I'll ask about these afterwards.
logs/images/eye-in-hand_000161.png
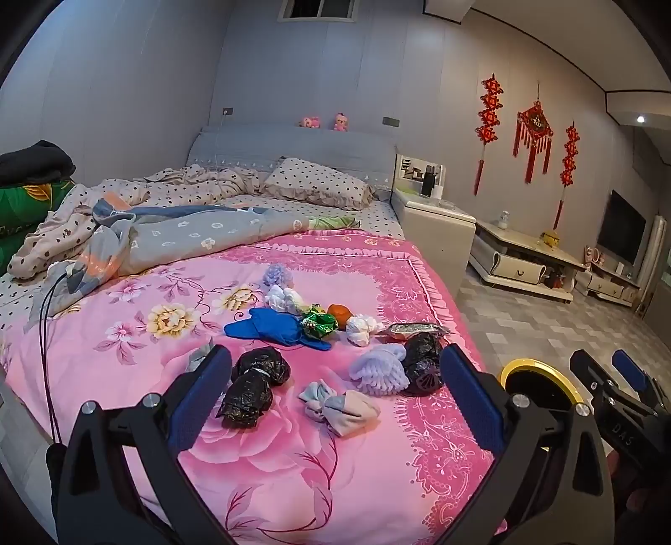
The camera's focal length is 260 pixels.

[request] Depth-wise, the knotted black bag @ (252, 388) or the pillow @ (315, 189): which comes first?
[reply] The knotted black bag.
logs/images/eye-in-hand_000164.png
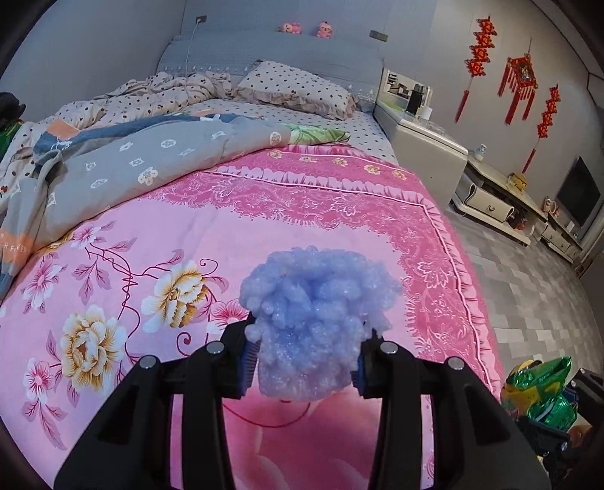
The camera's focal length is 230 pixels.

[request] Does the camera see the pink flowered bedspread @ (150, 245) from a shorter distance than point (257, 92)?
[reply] Yes.
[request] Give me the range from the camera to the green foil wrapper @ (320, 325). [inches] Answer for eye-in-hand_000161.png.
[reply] About 15.6 inches.
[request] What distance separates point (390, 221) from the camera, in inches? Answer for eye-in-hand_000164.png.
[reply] About 16.7 inches.
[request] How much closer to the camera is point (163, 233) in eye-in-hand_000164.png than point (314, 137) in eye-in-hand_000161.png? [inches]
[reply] 70.1 inches.
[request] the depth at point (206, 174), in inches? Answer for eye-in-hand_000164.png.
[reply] About 18.2 inches.
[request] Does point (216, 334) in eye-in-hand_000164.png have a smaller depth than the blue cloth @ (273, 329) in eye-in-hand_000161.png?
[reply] Yes.
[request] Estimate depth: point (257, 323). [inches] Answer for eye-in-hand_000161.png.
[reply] About 15.9 inches.
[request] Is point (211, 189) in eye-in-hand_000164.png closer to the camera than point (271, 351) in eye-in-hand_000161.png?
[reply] No.
